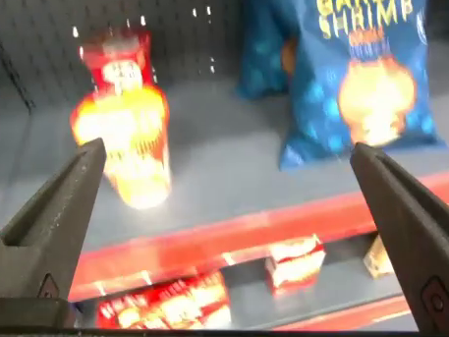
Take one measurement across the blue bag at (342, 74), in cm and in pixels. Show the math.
Actual size ≈ 14.9 cm
Edge pixels: (295, 76), (426, 73)
Size in the image = √((426 − 295)² + (76 − 73)²) = 131 px
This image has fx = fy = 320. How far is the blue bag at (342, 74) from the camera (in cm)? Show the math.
Depth = focal length × actual size / size in the image = 320 × 14.9 / 131 = 36.4 cm
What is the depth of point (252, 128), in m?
0.465
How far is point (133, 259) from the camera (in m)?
0.346
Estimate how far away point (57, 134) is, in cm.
48.9
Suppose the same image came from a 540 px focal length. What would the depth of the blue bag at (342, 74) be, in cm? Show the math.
Depth = focal length × actual size / size in the image = 540 × 14.9 / 131 = 61.4 cm
